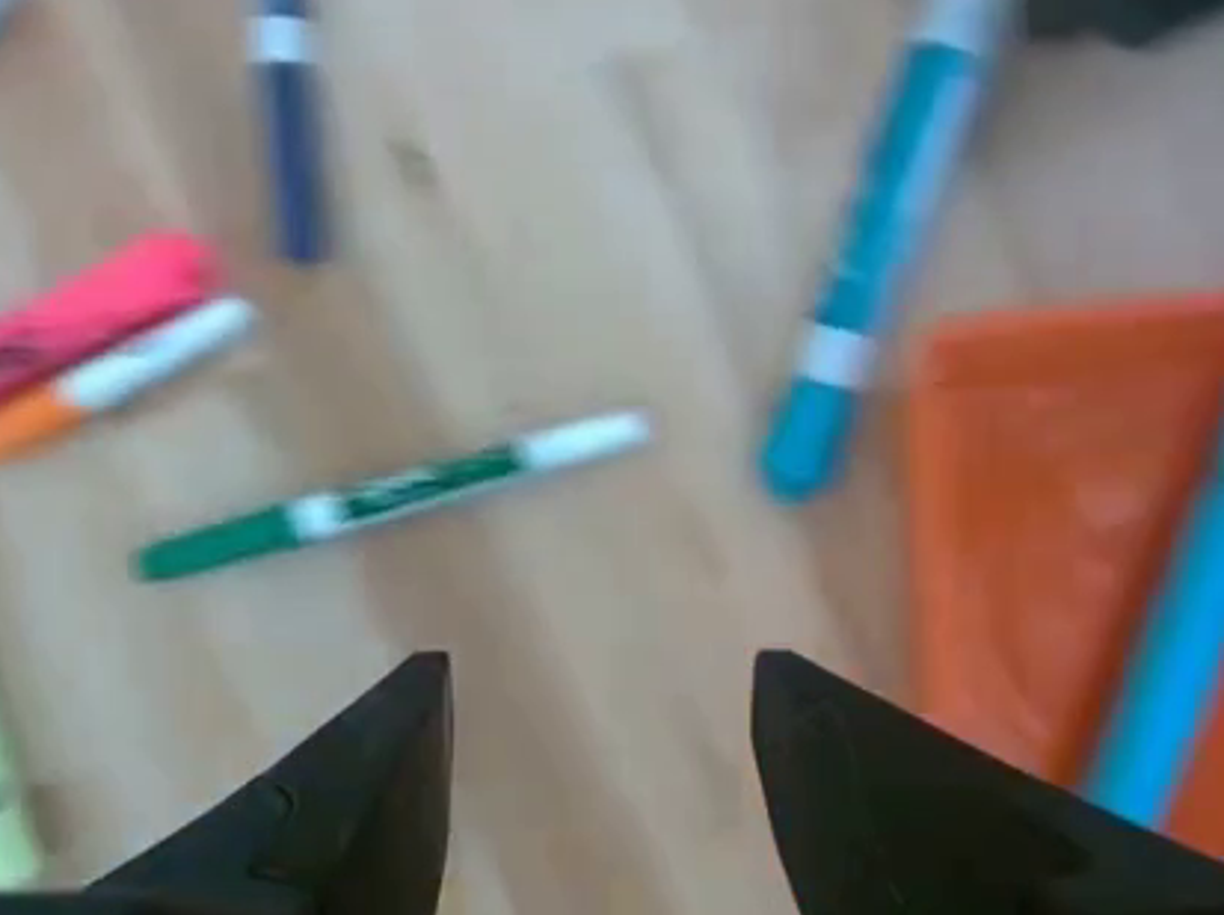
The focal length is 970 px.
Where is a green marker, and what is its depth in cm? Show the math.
Location: (389, 495)
Opposite edges: (131, 569), (651, 425)
Span in pixels = sqrt((651 - 131)^2 + (569 - 425)^2) = 540 px
True span ≈ 14.0 cm
Depth = focal length * true span / span in pixels = 970 * 14.0 / 540 = 25.1 cm
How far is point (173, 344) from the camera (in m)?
0.245
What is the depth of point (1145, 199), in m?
0.223
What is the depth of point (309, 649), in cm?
25.9
